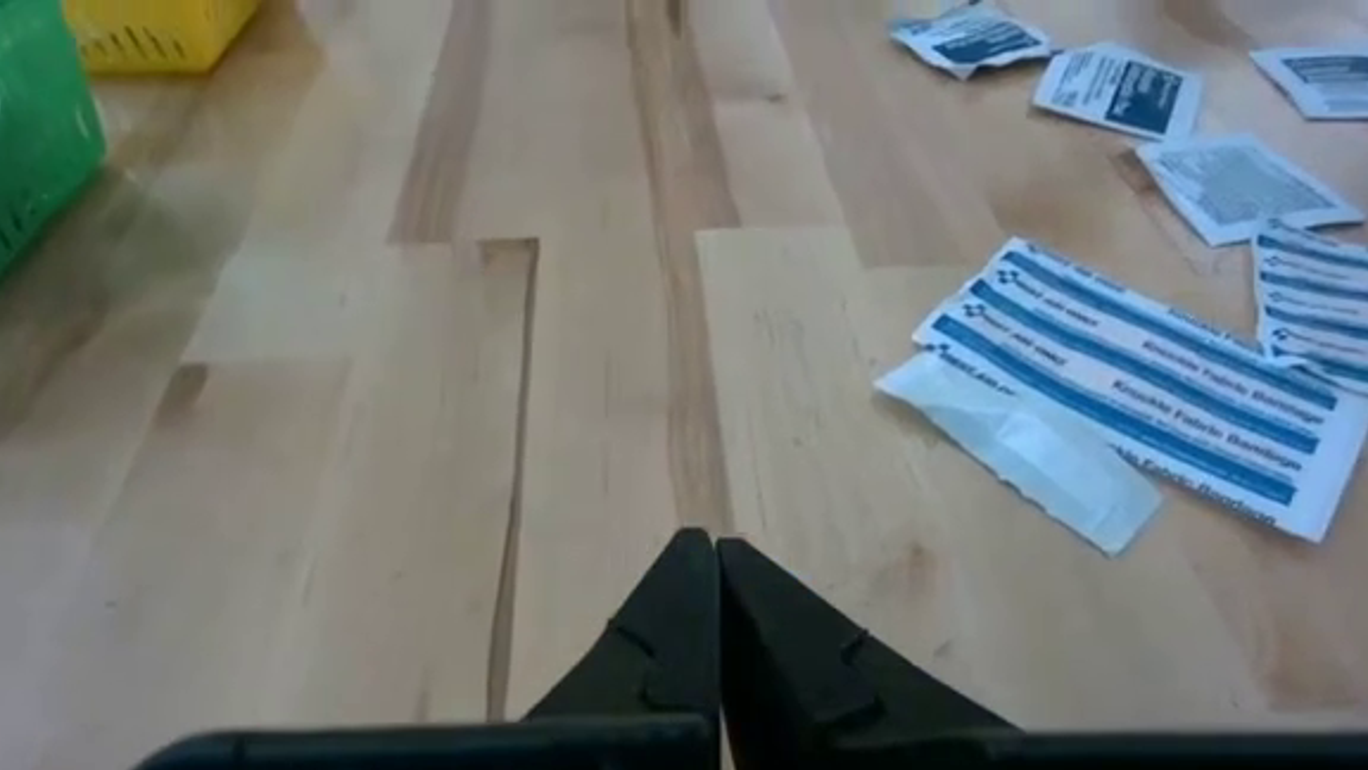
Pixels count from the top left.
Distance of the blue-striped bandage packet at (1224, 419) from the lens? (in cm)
Approximately 16.9 cm.
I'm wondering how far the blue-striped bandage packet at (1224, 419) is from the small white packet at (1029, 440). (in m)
Somewhere around 0.046 m.
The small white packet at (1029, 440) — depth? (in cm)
Maybe 16.6 cm.
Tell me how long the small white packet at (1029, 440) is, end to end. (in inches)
Estimated 2.3 in.
